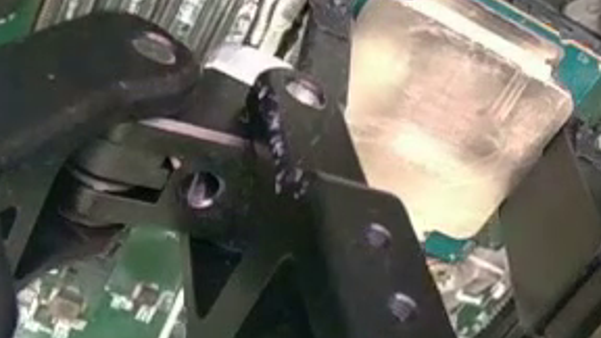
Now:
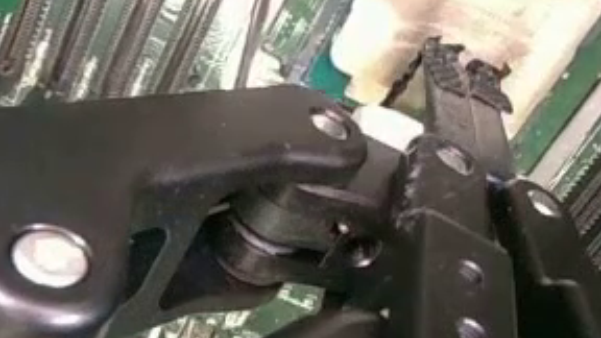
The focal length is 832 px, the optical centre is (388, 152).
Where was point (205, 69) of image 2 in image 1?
hidden
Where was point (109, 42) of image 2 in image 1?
hidden
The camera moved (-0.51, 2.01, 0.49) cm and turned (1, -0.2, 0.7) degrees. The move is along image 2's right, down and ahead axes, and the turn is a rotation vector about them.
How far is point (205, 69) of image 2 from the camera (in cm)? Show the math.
In image 1: hidden, so can't triangulate
Depth by eye: about 17.1 cm
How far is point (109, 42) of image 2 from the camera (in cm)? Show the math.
In image 1: hidden, so can't triangulate
Depth by eye: about 16.6 cm
